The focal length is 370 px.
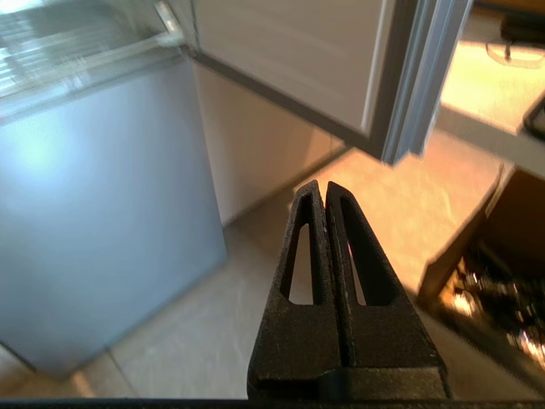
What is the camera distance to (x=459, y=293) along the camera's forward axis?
1.153 m

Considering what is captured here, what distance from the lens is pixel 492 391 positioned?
101.2 centimetres

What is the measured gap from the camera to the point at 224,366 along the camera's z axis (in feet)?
3.582

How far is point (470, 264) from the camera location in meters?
1.176

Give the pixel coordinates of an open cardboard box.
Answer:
[529, 295]

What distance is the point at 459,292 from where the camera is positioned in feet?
3.782

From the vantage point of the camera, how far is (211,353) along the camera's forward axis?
1.121 metres
